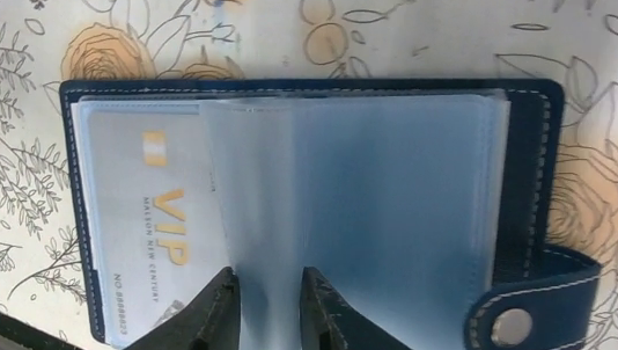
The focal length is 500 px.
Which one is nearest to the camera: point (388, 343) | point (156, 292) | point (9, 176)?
point (388, 343)

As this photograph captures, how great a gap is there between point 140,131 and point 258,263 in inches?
2.25

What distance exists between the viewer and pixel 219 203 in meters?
0.15

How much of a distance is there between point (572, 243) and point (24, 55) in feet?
0.63

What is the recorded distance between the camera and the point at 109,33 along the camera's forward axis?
0.17m

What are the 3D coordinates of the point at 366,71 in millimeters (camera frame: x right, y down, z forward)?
(16, -29, 145)

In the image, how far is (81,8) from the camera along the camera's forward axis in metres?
0.17

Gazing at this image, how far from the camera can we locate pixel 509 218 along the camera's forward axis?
13.1 cm

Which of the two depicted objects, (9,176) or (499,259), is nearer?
(499,259)

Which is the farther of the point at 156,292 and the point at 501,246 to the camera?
the point at 156,292

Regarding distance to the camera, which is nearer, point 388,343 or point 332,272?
point 388,343

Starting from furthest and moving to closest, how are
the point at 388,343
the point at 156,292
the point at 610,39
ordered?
the point at 156,292 → the point at 610,39 → the point at 388,343

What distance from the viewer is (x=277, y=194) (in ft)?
0.46

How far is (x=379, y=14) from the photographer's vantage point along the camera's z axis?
141 millimetres

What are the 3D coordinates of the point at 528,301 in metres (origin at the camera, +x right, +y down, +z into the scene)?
(0.049, 0.029, 0.114)

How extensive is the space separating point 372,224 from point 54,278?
143 mm

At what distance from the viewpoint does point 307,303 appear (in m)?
0.13

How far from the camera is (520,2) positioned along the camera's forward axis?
0.13 meters

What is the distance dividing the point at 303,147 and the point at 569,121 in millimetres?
67

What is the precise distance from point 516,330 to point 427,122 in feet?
0.17

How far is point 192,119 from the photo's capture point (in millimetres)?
150

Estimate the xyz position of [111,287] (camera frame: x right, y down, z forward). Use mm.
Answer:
(-73, 42, 177)

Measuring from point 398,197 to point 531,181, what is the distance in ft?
0.11
